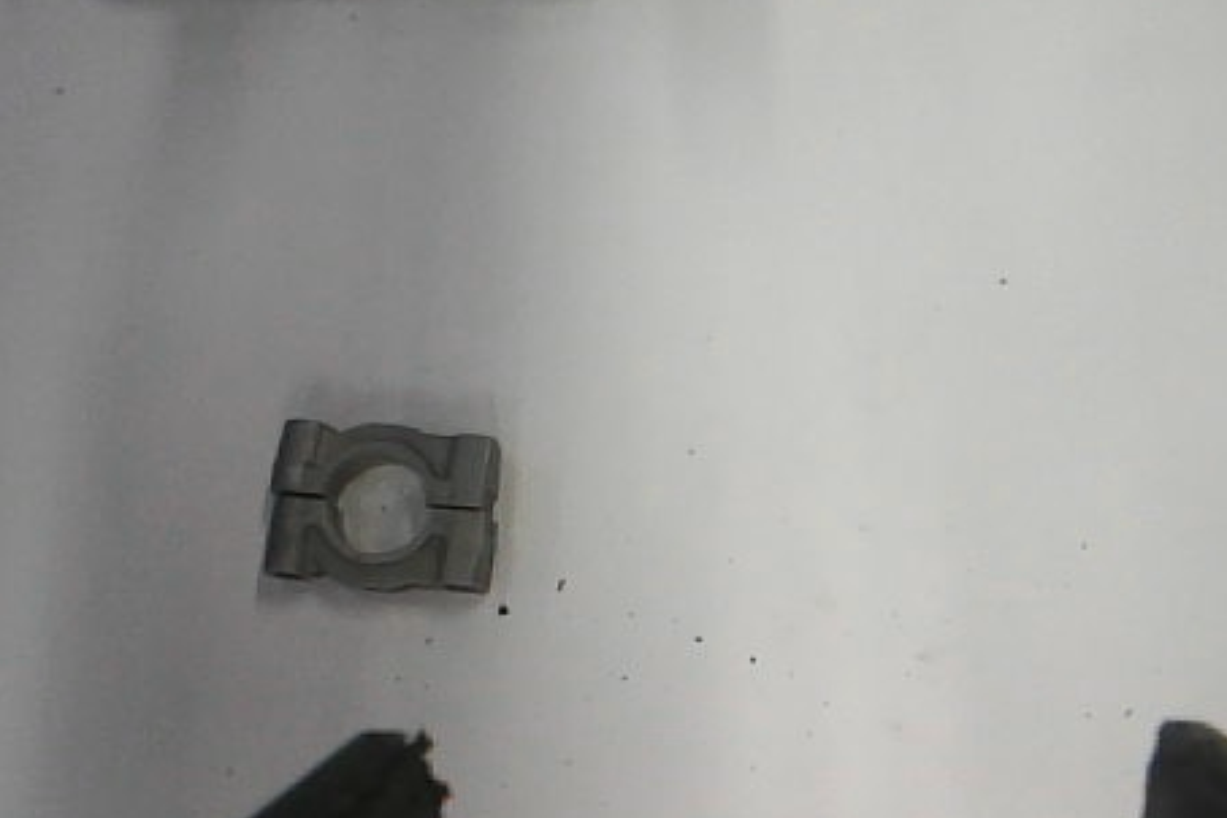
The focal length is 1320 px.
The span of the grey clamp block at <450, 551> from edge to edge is five centimetres.
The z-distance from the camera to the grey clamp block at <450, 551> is thirty-one centimetres.
